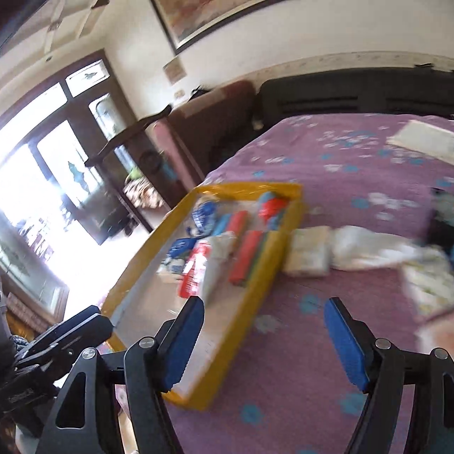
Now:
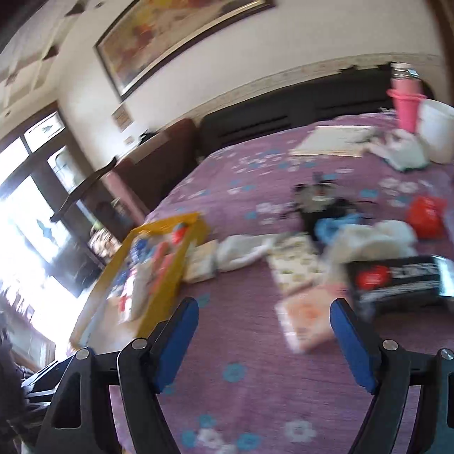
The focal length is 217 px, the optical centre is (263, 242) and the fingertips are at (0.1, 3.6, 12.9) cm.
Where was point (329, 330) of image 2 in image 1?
out of view
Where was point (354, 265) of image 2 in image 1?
out of view
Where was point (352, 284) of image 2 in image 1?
out of view
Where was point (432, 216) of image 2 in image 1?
out of view
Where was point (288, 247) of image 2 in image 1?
[427, 260]
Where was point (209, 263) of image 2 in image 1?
[324, 256]
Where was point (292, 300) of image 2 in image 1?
[438, 327]
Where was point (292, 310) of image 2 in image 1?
[438, 339]
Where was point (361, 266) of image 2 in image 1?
out of view
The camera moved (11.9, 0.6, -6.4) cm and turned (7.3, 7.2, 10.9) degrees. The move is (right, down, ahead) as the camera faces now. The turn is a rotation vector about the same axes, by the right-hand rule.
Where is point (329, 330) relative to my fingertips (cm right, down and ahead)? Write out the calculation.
Match in image 1: out of view, so can't triangulate
Depth by eye ~ 16.9 cm
Right of the camera ~ 5.6 cm
Down from the camera ~ 7.6 cm
Offset = (right, down, depth) - fingertips = (5.6, 7.6, 16.9) - (0.1, 3.6, 12.9) = (5.5, 4.0, 4.0) cm
Between the fingers? no
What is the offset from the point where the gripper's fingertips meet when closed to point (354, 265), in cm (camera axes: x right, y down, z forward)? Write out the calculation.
Match in image 1: out of view, so can't triangulate
Depth by eye ~ 18.7 cm
Right of the camera ~ 8.4 cm
Down from the camera ~ 2.1 cm
Offset = (right, down, depth) - fingertips = (8.4, 2.1, 18.7) - (0.1, 3.6, 12.9) = (8.3, -1.5, 5.8) cm
Between the fingers? no
